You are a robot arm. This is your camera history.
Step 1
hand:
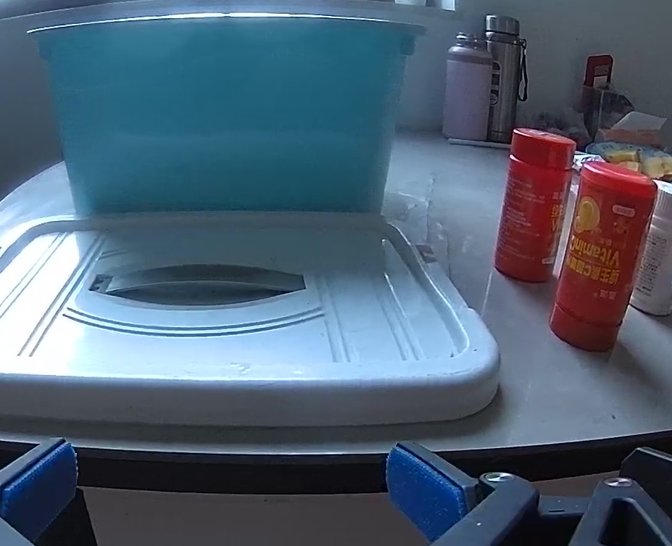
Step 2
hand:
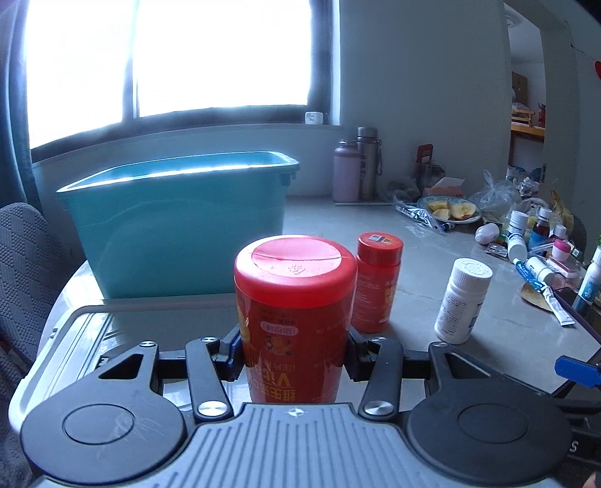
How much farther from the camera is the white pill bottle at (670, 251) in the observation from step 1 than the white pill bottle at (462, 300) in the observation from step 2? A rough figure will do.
8 cm

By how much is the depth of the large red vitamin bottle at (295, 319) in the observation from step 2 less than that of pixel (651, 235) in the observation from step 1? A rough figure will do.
27 cm

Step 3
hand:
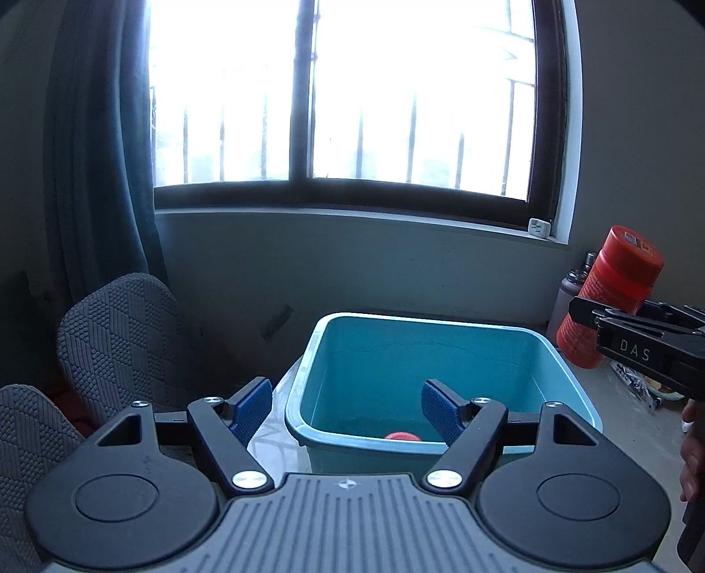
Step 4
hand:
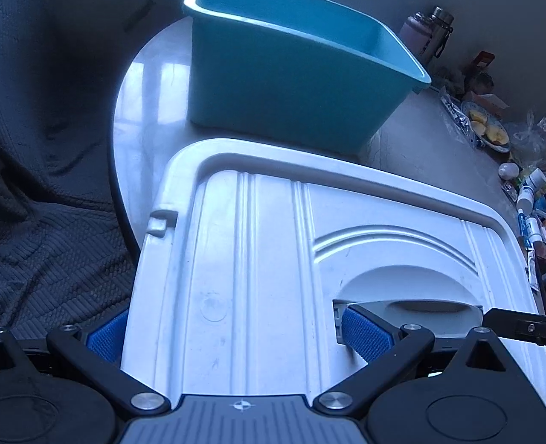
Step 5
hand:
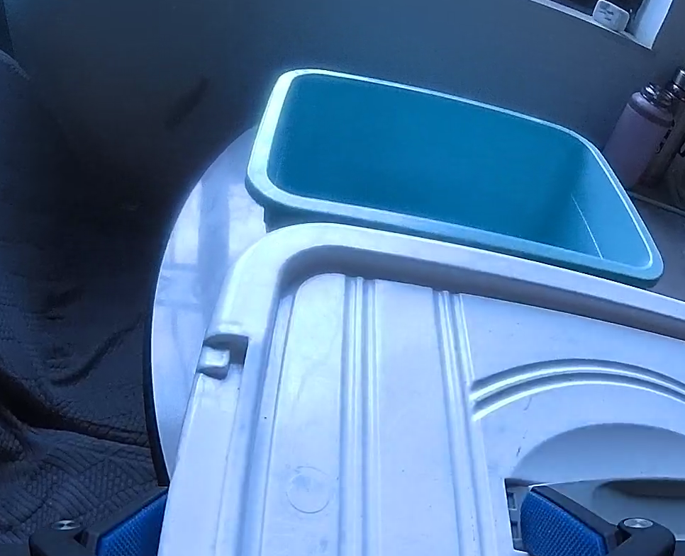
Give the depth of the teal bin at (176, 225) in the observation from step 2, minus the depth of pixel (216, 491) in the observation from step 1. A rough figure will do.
8 cm

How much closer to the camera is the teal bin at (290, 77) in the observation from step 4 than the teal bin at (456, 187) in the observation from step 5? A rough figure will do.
19 cm

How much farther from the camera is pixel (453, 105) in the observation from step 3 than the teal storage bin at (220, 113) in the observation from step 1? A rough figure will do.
36 cm

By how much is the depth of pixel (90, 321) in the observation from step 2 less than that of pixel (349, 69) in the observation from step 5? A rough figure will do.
58 cm

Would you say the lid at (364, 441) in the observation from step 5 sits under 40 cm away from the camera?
Yep

